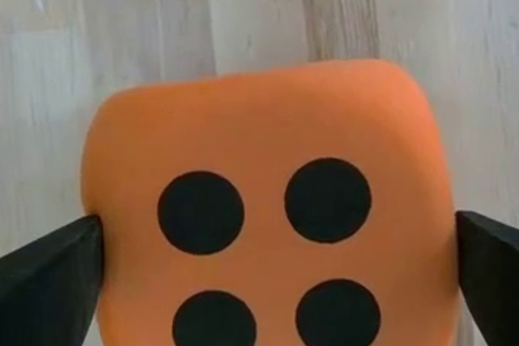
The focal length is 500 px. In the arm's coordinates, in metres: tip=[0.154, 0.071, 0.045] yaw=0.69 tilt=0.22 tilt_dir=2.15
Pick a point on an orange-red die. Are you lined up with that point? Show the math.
Orange-red die: at (268, 253)
Where the gripper would land: (290, 242)
Error right in the image ≈ -0.007 m
Error up in the image ≈ 0.003 m
Image right, in the arm's axes = (cos(yaw), sin(yaw)) = (cos(0.69), sin(0.69)) = (0.771, 0.637)
Image up, in the arm's axes = (-sin(yaw), cos(yaw)) = (-0.637, 0.771)
Move = error right · image right + error up · image up = -0.007 · (0.771, 0.637) + 0.003 · (-0.637, 0.771) = (-0.007, -0.002) m
Goal = tip + move = (0.154, 0.071) + (-0.007, -0.002) = (0.147, 0.069) m
Distance to move = √((-0.007)² + (-0.002)²) = 0.007 m
Lined up (within 0.02 m)? 0.007 < 0.02, so yes
